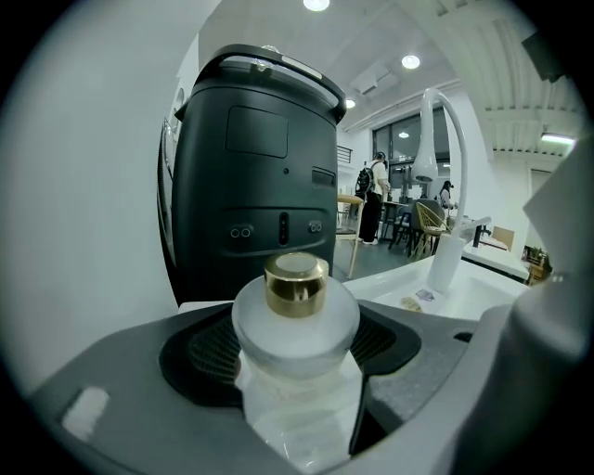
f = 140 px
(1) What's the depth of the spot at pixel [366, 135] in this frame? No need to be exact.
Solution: 4.9 m
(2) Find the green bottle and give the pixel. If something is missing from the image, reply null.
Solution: null
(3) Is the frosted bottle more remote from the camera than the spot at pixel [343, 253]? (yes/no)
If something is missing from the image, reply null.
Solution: No
